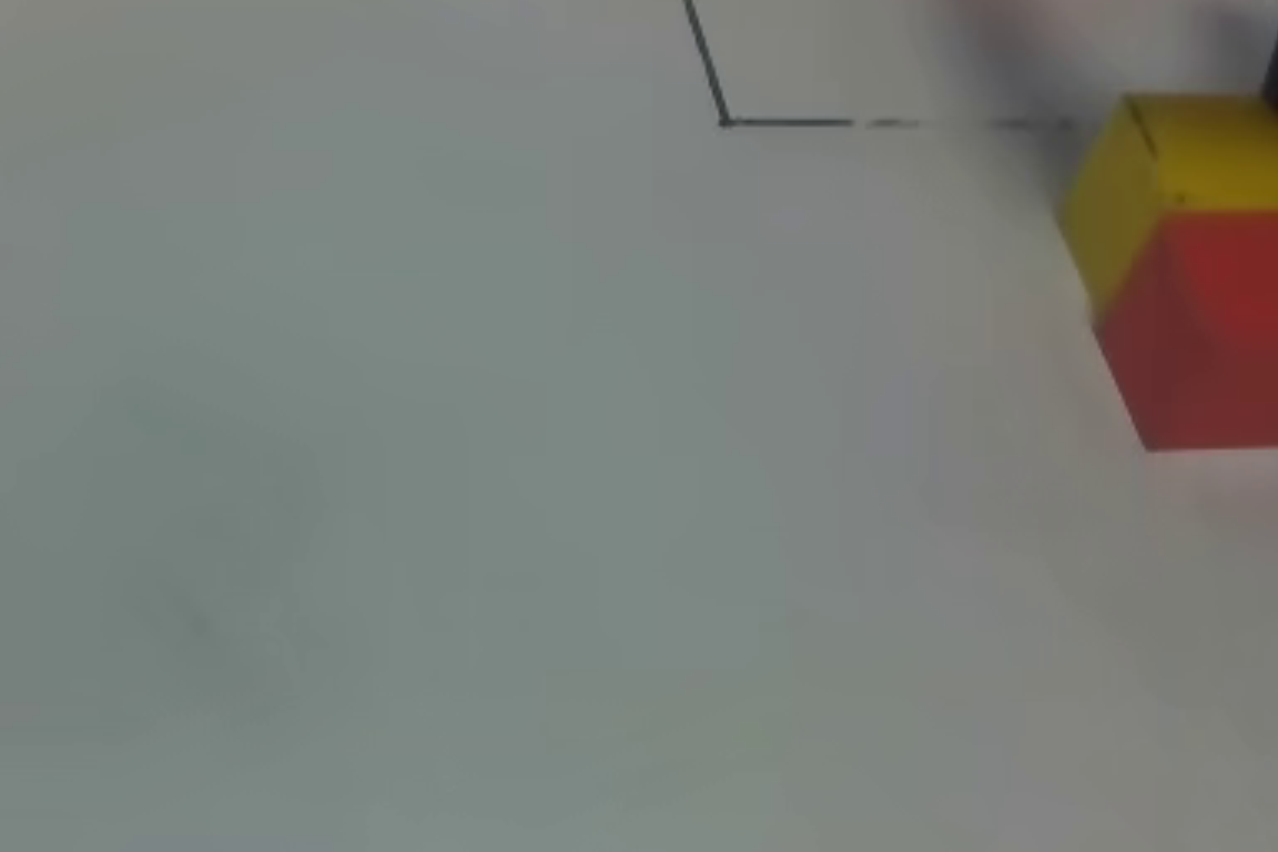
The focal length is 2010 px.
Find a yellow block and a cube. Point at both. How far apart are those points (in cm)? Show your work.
Yellow block: at (1179, 151), depth ≈ 47.3 cm
Cube: at (1239, 331), depth ≈ 44.7 cm
Difference across the image ≈ 4.6 cm
Depth difference = 47.3 - 44.7 = 2.6 cm
Total distance = sqrt(difference across the image^2 + depth difference^2) = sqrt(4.6^2 + 2.6^2) = 5.3 cm
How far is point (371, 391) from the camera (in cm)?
46.0
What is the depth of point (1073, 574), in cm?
45.0
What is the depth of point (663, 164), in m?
0.512
